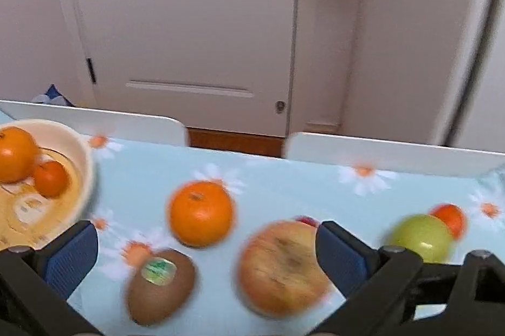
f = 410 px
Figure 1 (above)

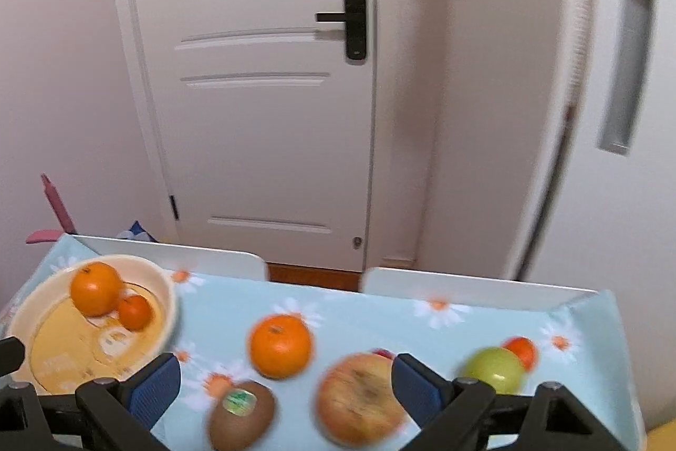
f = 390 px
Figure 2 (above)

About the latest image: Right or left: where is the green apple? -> right
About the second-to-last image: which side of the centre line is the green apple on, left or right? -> right
